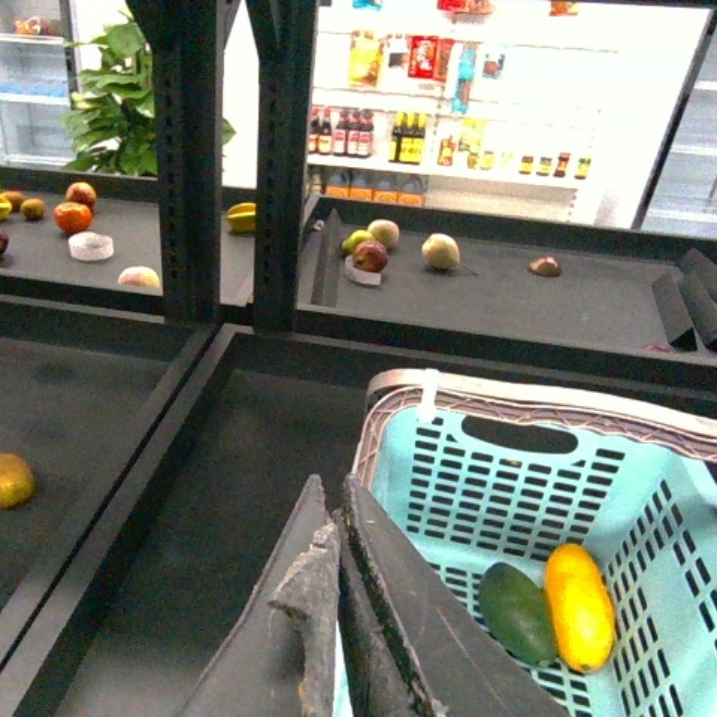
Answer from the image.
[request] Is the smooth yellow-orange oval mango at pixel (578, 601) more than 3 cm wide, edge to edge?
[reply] Yes
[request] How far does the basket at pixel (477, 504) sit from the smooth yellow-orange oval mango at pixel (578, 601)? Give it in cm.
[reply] Approximately 12.3 cm
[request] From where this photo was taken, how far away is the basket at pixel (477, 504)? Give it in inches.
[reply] Approximately 23.9 in
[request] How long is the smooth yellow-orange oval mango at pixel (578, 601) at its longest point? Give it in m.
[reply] Approximately 0.114 m
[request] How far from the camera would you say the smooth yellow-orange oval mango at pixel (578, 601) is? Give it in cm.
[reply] Approximately 53.5 cm
